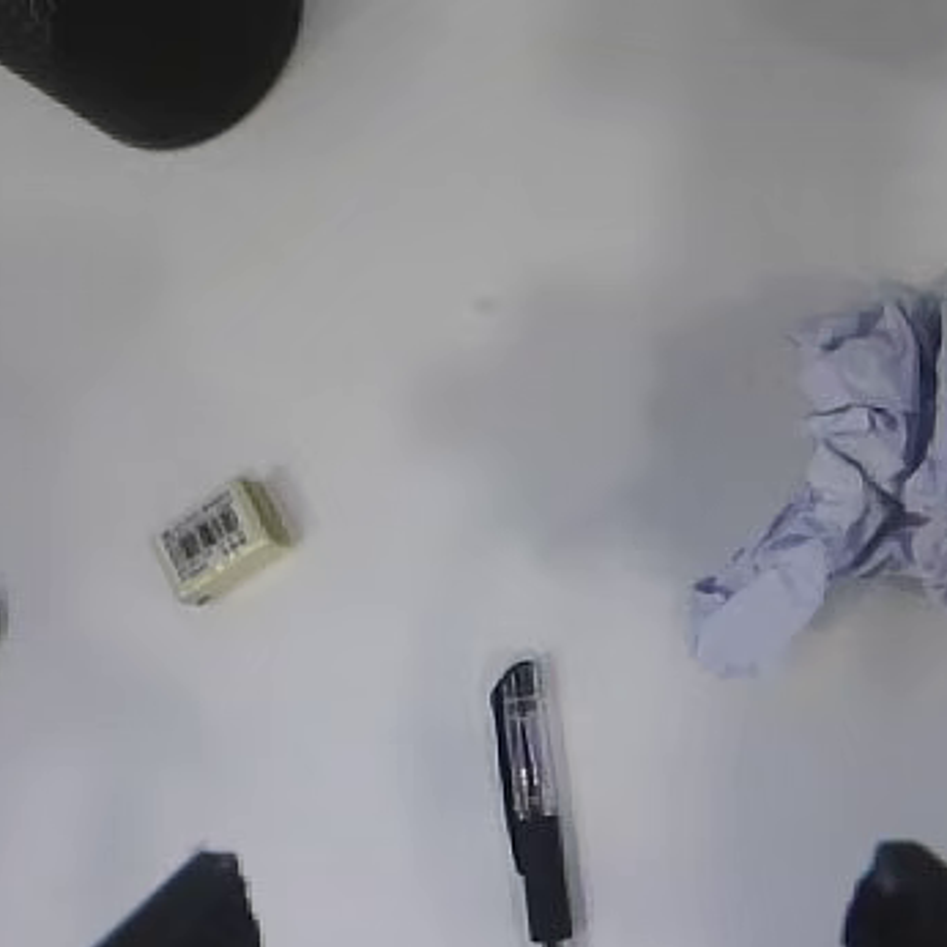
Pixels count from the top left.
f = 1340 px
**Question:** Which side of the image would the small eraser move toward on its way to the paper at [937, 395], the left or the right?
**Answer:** right

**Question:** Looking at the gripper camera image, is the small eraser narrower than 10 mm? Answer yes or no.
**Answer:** no

